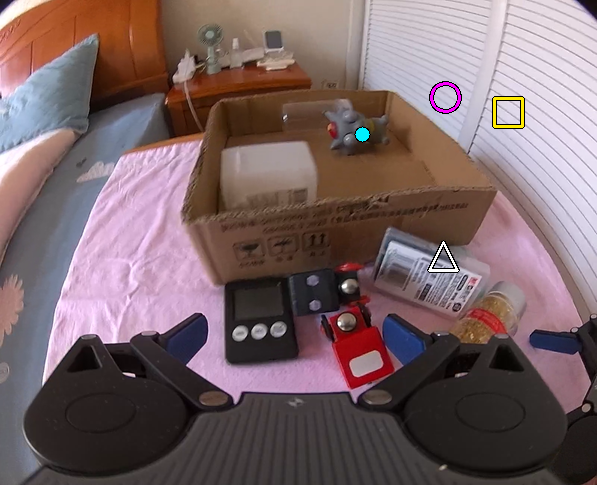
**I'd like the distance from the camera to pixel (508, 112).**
about 39.8 centimeters

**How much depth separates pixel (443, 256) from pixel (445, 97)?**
about 44.5 centimeters

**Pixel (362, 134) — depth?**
about 29.9 centimeters

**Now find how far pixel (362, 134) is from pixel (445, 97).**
about 57.0 centimeters

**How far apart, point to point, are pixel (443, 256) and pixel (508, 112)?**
about 50.0 centimeters

